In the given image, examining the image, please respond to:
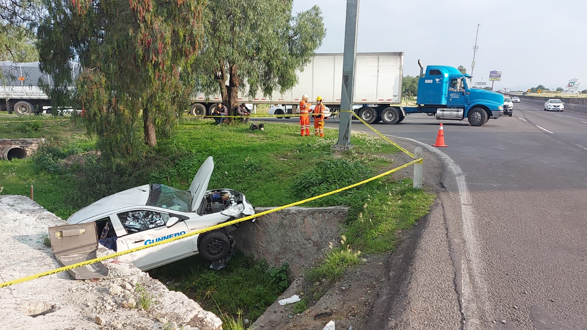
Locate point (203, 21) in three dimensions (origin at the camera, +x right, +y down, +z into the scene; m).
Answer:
(-2.73, -4.36, 11.55)

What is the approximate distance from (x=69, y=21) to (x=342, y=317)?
408 inches

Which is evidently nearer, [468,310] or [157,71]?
[468,310]

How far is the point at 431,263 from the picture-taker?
4484mm

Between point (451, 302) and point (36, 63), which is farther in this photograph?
point (36, 63)

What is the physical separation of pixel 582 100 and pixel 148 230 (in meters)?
47.2

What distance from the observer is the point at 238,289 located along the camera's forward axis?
269 inches

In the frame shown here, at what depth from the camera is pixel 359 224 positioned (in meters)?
6.12

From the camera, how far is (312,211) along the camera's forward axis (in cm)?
713

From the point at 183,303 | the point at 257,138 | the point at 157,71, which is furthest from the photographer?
the point at 257,138

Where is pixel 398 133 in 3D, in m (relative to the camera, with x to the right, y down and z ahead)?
(4.66, -1.40, 16.80)

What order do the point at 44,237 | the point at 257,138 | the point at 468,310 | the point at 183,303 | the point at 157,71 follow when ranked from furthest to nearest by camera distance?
the point at 257,138 > the point at 157,71 > the point at 44,237 > the point at 183,303 > the point at 468,310

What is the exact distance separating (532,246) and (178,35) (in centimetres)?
890

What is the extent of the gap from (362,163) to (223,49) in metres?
7.59

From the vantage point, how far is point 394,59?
70.6 ft

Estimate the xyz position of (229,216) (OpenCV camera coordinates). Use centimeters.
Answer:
(-115, 93, 690)

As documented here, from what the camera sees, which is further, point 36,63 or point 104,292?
point 36,63

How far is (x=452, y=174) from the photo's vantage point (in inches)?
321

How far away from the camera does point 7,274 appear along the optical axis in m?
4.72

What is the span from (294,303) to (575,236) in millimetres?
3855

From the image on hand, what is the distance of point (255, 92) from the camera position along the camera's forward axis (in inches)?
644

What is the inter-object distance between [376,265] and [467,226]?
1660mm

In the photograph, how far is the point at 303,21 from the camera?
16609 mm
